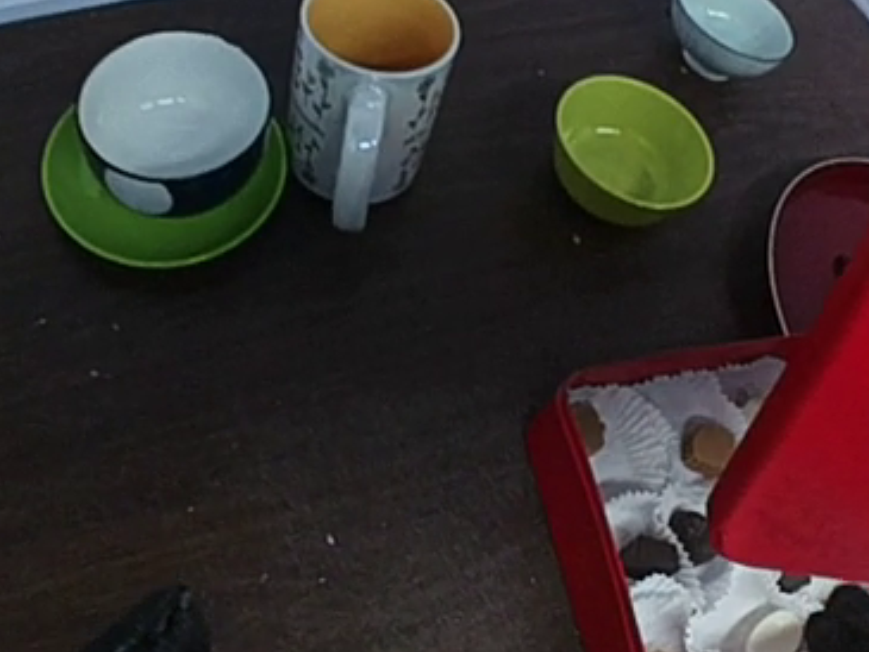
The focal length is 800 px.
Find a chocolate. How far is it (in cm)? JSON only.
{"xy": [684, 527], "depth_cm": 40.5}
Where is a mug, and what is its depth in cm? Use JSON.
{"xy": [377, 39], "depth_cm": 45.9}
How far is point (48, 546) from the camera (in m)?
0.324
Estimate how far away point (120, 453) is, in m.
0.363
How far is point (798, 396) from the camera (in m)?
0.178
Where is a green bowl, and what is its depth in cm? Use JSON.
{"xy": [632, 151], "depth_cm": 56.6}
